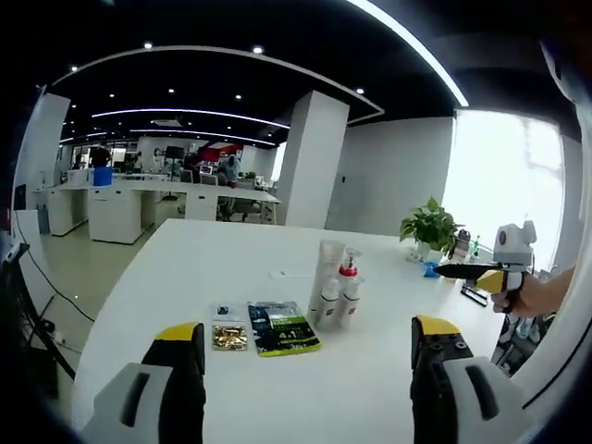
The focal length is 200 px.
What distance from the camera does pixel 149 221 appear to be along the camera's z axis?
2.485 metres

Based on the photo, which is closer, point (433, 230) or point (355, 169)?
point (433, 230)

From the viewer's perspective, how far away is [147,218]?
7.865ft

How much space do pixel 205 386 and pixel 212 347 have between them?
0.270 ft

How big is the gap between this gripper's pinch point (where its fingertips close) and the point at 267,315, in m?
0.291

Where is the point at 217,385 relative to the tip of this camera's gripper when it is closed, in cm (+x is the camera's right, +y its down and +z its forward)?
(-12.2, 16.6, 7.4)

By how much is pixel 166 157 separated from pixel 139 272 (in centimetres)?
520.4

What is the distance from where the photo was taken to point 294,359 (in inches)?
11.23

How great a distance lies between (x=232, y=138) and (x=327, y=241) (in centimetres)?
601.2

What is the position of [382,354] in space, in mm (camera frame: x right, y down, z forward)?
(155, 239, 314)

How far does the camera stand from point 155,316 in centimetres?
27.7

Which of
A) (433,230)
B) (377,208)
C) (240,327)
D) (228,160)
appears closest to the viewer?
(240,327)

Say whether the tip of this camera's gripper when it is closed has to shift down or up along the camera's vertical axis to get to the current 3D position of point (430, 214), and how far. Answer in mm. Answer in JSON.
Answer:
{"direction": "up", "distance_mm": 169}

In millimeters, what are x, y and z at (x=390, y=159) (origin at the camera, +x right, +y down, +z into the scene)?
(1367, -1189, 2728)

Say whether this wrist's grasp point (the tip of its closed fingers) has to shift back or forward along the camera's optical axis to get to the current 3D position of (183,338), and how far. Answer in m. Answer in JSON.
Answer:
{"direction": "back", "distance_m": 0.048}

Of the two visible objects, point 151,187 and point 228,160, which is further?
point 228,160

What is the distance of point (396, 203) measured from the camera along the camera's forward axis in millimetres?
2643

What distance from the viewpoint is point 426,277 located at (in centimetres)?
76.7

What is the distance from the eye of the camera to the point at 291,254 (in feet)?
2.479

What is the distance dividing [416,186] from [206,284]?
2735 mm

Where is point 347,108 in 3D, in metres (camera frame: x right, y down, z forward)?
(0.684, -2.016, 2.612)

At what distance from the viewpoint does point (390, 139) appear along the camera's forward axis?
2708 millimetres

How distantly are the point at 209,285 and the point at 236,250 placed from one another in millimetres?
260

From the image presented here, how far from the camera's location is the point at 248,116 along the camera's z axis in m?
4.027

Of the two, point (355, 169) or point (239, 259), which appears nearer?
point (239, 259)

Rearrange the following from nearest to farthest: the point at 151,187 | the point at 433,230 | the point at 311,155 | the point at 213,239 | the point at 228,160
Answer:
the point at 213,239 → the point at 433,230 → the point at 151,187 → the point at 311,155 → the point at 228,160

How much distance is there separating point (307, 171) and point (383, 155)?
1.323 meters
